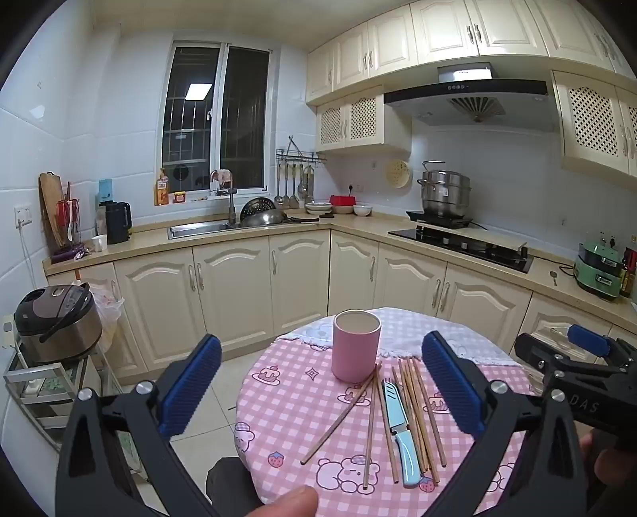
Which is the far one, the pink cup @ (354,361) or the light blue knife @ (397,417)?
Options: the pink cup | the light blue knife
the pink cup
Is the width of the pink cup @ (354,361) above 160 millimetres?
Options: Yes | No
No
How far is it from the light blue knife @ (397,417) over to the pink cup @ (354,361)?
Options: 410 millimetres | 119 millimetres | 221 millimetres
119 millimetres
